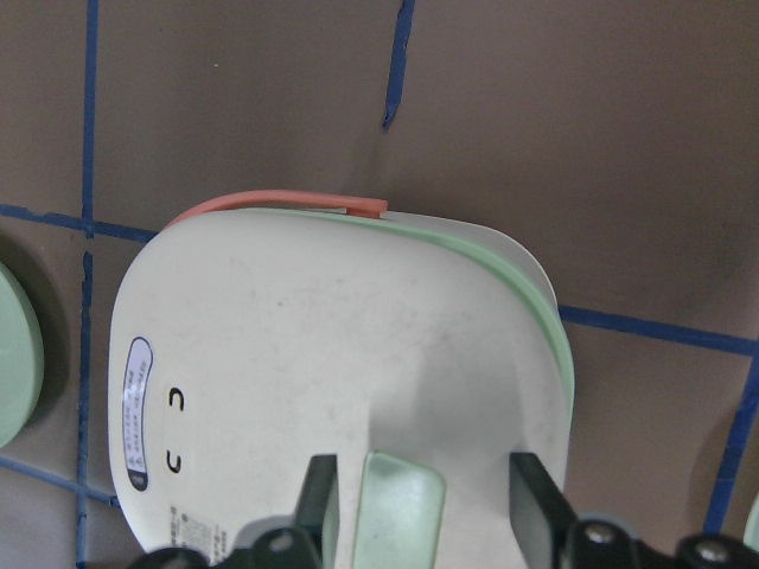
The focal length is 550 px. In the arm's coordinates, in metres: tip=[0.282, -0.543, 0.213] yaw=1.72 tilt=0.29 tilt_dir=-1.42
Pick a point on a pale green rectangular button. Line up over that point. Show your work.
Pale green rectangular button: pixel (400, 513)
Spot straight below the gripper: (442, 449)
Gap right in the picture ≈ -0.013 m
Gap up in the picture ≈ -0.022 m
Picture right, in the arm's axes = (cos(yaw), sin(yaw)) = (cos(1.72), sin(1.72)) = (-0.149, 0.989)
Picture up, in the arm's axes = (-sin(yaw), cos(yaw)) = (-0.989, -0.149)
Move = gap right × picture right + gap up × picture up = -0.013 × (-0.149, 0.989) + (-0.022) × (-0.989, -0.149) = (0.024, -0.010) m
New position = tip + move = (0.282, -0.543) + (0.024, -0.010) = (0.306, -0.553) m
Length of the move = √(0.024² + (-0.010)²) = 0.026 m
Lined up already (within 0.02 m)? 0.026 ≥ 0.02, so no
